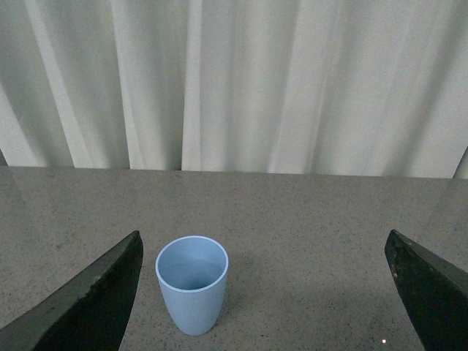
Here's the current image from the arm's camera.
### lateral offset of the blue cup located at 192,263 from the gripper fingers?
Probably 2.4 in to the left.

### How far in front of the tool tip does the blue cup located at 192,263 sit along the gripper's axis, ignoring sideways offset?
7.3 in along the approach axis.

